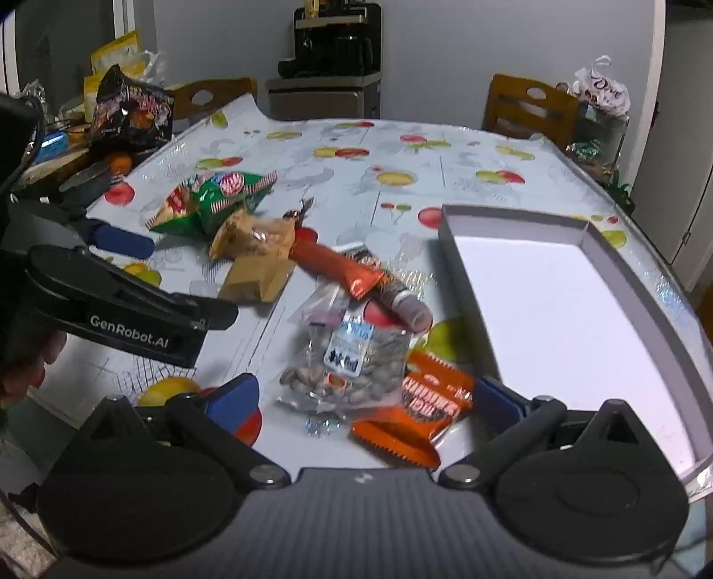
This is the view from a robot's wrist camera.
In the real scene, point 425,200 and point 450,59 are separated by 49 inches, point to point.
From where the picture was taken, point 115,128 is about 19 inches away.
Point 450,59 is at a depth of 46 inches.
